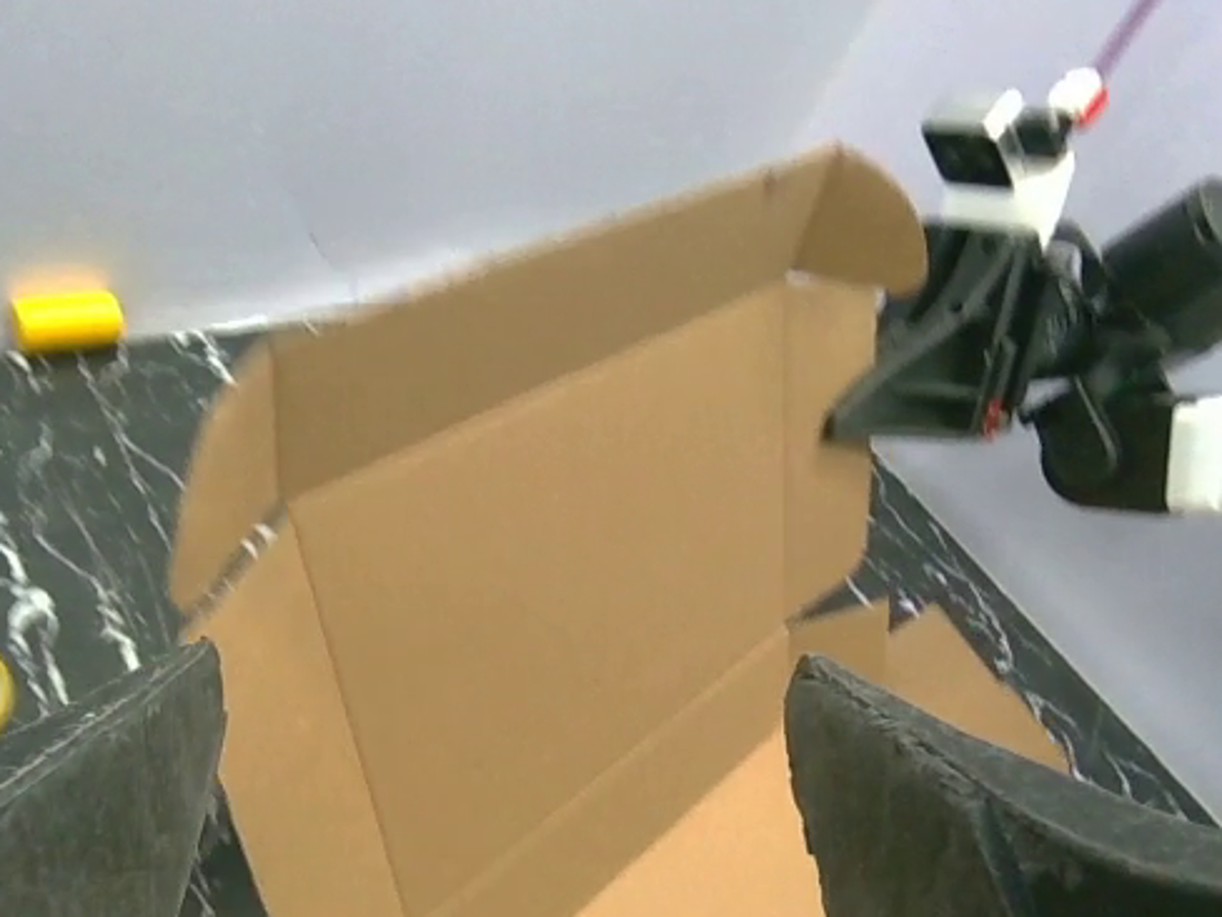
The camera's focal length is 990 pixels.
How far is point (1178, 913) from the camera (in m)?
0.061
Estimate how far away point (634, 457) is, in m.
0.383
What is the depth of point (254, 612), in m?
0.274
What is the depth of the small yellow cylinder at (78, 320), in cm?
55.9
